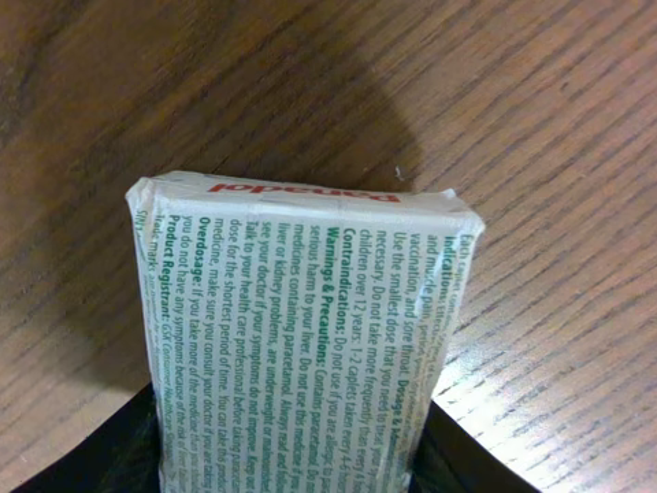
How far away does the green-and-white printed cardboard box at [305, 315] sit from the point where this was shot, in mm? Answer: 64 millimetres.
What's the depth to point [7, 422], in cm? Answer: Approximately 9.3 centimetres.
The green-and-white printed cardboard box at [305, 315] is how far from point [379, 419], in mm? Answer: Estimated: 21 millimetres.
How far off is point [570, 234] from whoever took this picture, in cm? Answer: 9.5 centimetres, roughly.
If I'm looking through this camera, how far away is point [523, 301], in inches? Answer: 3.9 inches or so.
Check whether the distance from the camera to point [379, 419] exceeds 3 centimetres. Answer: yes
